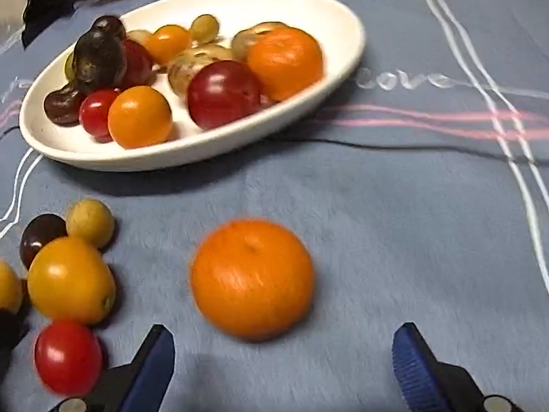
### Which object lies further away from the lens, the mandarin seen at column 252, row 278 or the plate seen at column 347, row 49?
The plate.

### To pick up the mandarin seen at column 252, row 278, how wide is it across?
About 42 mm.

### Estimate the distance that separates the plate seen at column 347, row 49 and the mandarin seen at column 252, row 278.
About 172 mm.

